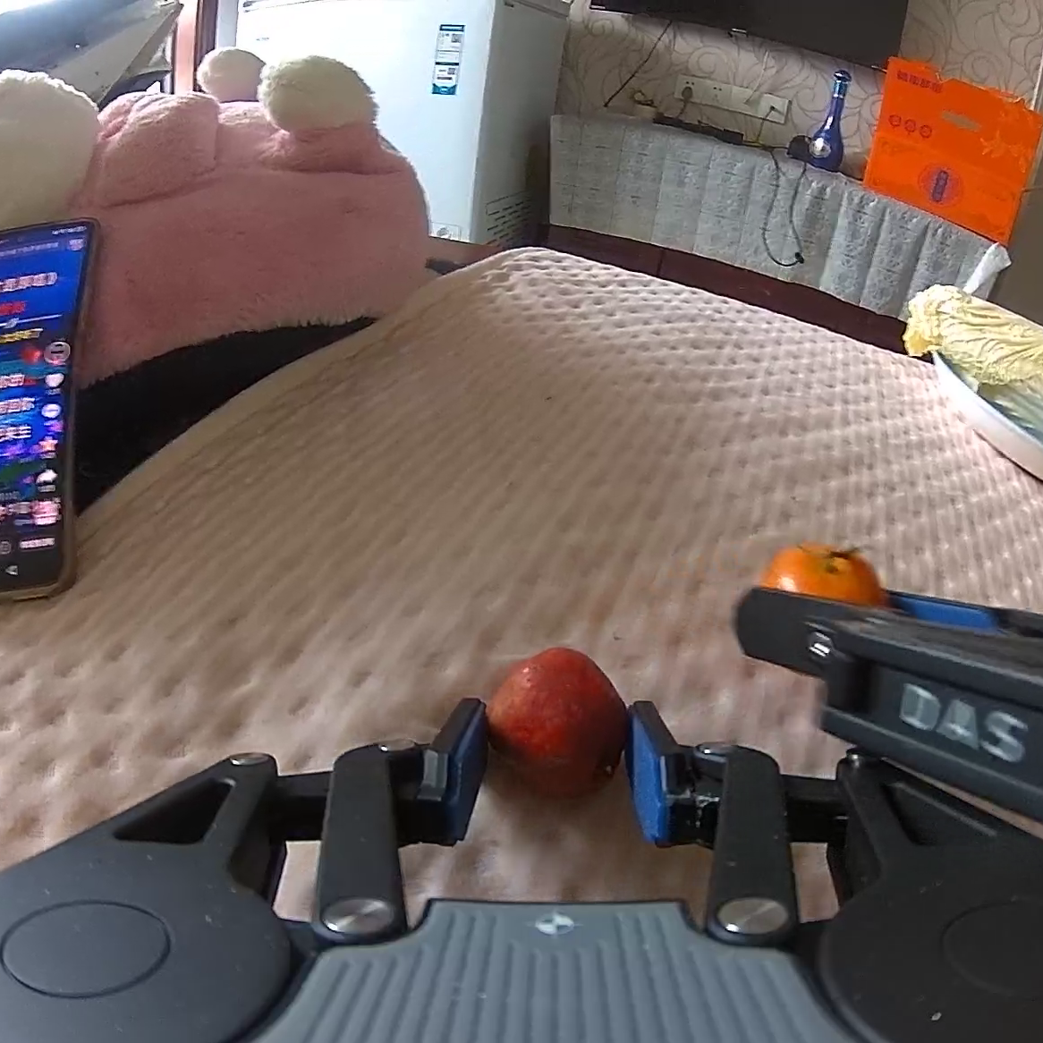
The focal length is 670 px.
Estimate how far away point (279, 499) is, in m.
0.234
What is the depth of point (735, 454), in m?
0.303
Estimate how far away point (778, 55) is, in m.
1.494
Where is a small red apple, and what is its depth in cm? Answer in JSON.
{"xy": [555, 721], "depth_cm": 14.0}
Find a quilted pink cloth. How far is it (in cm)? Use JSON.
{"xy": [515, 466], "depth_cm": 26.9}
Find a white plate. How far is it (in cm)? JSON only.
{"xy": [1034, 448], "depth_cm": 32.7}
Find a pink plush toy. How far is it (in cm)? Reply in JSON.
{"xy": [202, 207], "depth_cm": 23.7}
